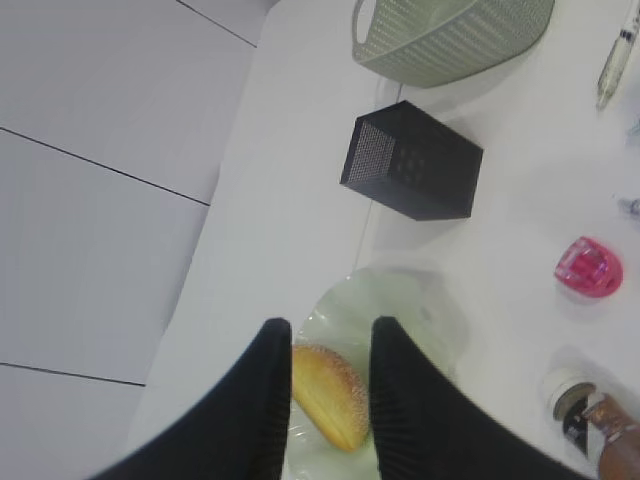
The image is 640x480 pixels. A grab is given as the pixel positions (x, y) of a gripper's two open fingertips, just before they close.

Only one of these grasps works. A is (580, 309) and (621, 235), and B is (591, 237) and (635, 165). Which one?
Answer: A

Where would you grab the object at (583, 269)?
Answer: [[572, 306], [618, 234]]

